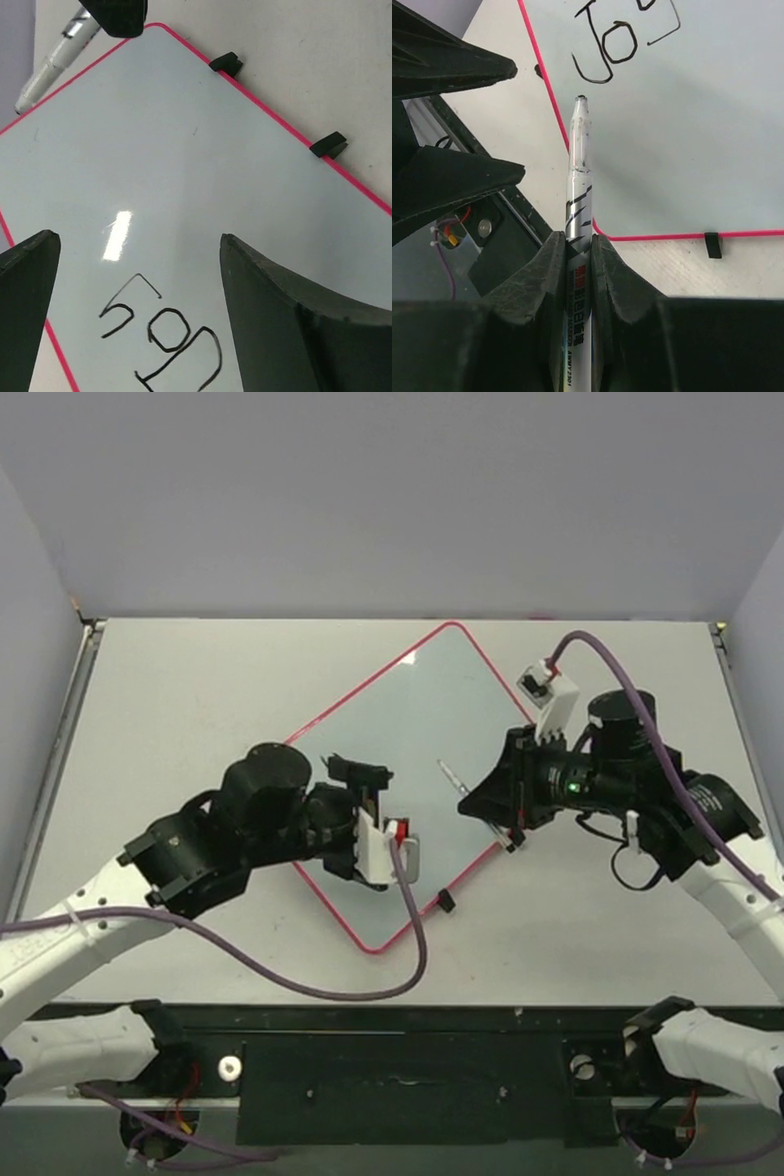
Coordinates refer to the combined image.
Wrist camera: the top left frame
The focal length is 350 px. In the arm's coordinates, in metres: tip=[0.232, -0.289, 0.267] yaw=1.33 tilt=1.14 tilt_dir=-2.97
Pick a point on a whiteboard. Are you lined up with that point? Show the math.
Whiteboard: at (197, 163)
Where the gripper would land if lowered vertically: (298, 239)
Gap right in the picture ≈ -0.092 m
Gap up in the picture ≈ 0.074 m
Picture right, in the arm's axes = (cos(yaw), sin(yaw)) = (cos(1.33), sin(1.33)) = (0.238, 0.971)
Picture up, in the arm's axes = (-sin(yaw), cos(yaw)) = (-0.971, 0.238)
Move = gap right × picture right + gap up × picture up = -0.092 × (0.238, 0.971) + 0.074 × (-0.971, 0.238) = (-0.094, -0.072) m
Goal = tip + move = (0.232, -0.289) + (-0.094, -0.072) = (0.138, -0.361) m
Distance to move = √((-0.094)² + (-0.072)²) = 0.118 m
Lined up (within 0.02 m)? 0.118 ≥ 0.02, so no
